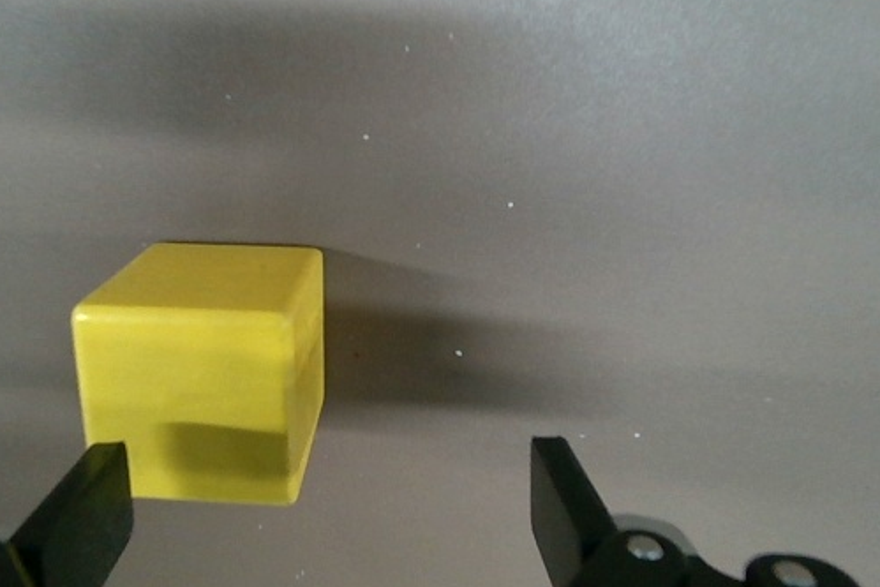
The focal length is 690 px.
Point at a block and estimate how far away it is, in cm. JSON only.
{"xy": [198, 342], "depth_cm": 15.4}
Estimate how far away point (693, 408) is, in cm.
19.7
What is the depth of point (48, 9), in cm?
18.2
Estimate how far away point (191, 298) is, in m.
0.16
